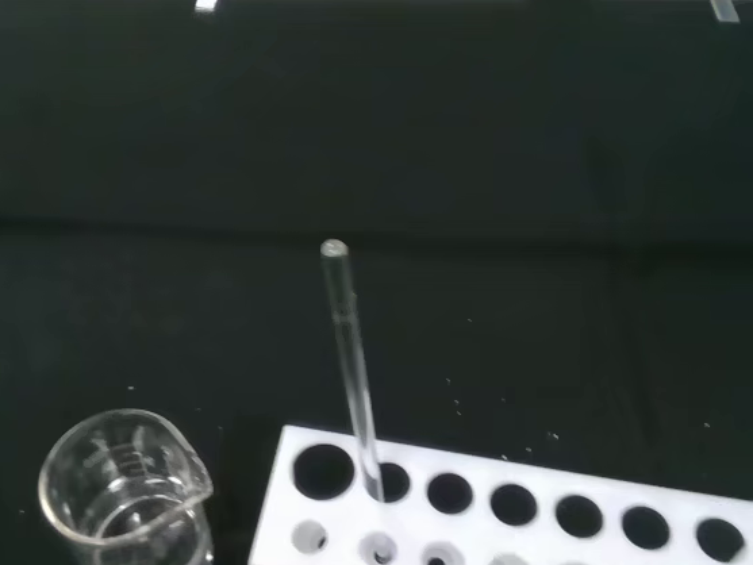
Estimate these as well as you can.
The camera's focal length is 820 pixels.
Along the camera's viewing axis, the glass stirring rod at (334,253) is 26 cm out.
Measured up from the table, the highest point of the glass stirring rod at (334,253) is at 25 cm.
